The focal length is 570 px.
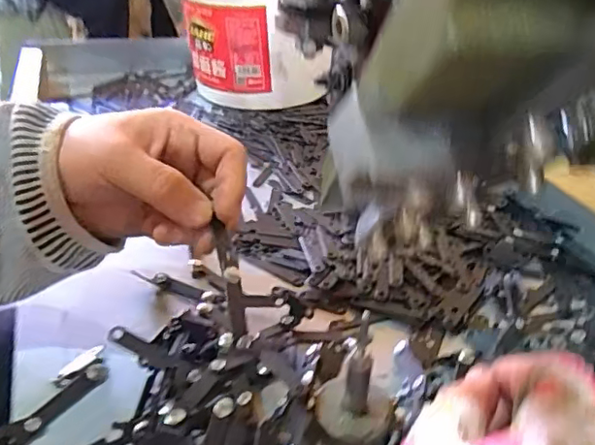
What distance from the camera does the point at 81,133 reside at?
0.304 meters

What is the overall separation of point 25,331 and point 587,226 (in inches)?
15.34

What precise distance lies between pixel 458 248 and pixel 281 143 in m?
0.230

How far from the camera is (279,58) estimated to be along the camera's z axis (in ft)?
2.054

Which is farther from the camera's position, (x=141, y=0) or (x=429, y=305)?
(x=141, y=0)

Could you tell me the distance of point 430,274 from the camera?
1.282ft

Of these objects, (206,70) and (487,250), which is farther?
(206,70)

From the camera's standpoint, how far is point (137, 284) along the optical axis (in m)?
0.391

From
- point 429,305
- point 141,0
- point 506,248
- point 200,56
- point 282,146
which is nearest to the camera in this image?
point 429,305

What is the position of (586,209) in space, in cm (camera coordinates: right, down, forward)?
(22.6, -1.0, 42.3)

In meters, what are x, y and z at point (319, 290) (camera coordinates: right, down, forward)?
(0.016, 0.043, 0.380)

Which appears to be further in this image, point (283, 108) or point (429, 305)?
point (283, 108)

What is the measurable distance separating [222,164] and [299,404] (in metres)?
0.131

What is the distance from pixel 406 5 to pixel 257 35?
0.521 meters

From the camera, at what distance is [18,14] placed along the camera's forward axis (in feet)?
8.053

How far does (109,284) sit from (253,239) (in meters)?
0.101

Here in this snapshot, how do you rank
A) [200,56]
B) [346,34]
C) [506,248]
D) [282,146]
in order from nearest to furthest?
[346,34], [506,248], [282,146], [200,56]

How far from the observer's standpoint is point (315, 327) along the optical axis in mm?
359

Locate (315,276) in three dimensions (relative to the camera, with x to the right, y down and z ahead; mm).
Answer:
(14, 35, 388)

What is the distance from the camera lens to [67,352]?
0.346 metres

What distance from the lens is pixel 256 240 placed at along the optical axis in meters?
0.431

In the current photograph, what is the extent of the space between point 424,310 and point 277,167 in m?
0.226

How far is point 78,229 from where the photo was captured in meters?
0.316
